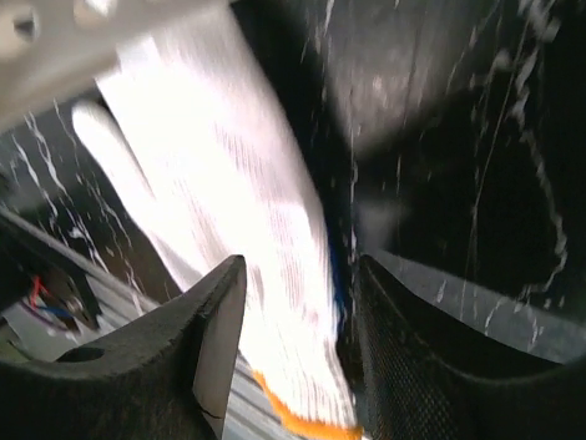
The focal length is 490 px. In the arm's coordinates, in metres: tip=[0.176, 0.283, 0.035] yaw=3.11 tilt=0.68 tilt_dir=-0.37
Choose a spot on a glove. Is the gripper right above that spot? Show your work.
Glove: pixel (198, 156)
Spot straight below the gripper: (333, 236)
Offset right in the picture ≈ -0.052 m
Offset up in the picture ≈ 0.014 m
Picture right, in the arm's axes = (cos(yaw), sin(yaw)) = (cos(3.11), sin(3.11)) = (-1.000, 0.032)
Picture up, in the arm's axes = (-sin(yaw), cos(yaw)) = (-0.032, -1.000)
Move = offset right × picture right + offset up × picture up = -0.052 × (-1.000, 0.032) + 0.014 × (-0.032, -1.000) = (0.052, -0.016) m
Target = tip + move = (0.176, 0.283) + (0.052, -0.016) = (0.228, 0.267) m
Length of the move = √(0.052² + (-0.016)²) = 0.054 m
Lined up (within 0.02 m)? 0.054 ≥ 0.02, so no
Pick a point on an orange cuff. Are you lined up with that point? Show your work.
Orange cuff: pixel (345, 436)
Spot straight below the gripper: (333, 236)
Offset right in the picture ≈ 0.015 m
Offset up in the picture ≈ -0.105 m
Picture right, in the arm's axes = (cos(yaw), sin(yaw)) = (cos(3.11), sin(3.11)) = (-1.000, 0.032)
Picture up, in the arm's axes = (-sin(yaw), cos(yaw)) = (-0.032, -1.000)
Move = offset right × picture right + offset up × picture up = 0.015 × (-1.000, 0.032) + (-0.105) × (-0.032, -1.000) = (-0.012, 0.105) m
Target = tip + move = (0.176, 0.283) + (-0.012, 0.105) = (0.164, 0.388) m
Length of the move = √((-0.012)² + 0.105²) = 0.106 m
Lined up (within 0.02 m)? 0.106 ≥ 0.02, so no
